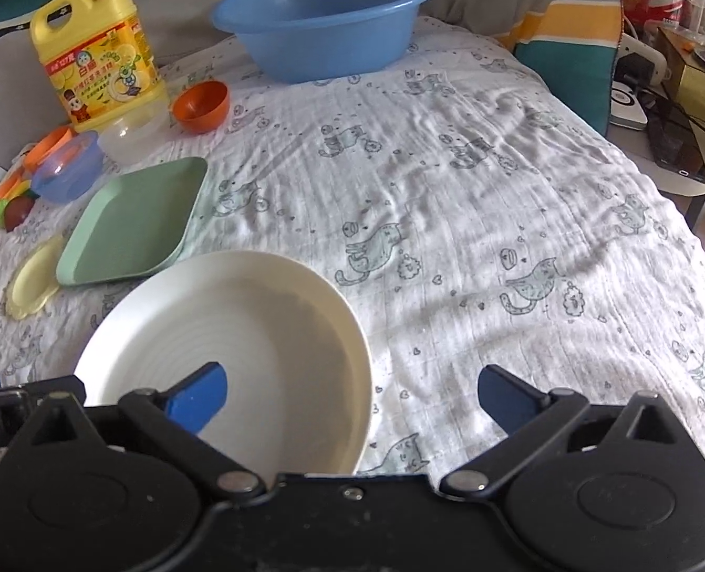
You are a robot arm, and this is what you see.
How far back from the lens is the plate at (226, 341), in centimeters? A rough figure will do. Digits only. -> 22
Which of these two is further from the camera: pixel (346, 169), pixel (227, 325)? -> pixel (346, 169)
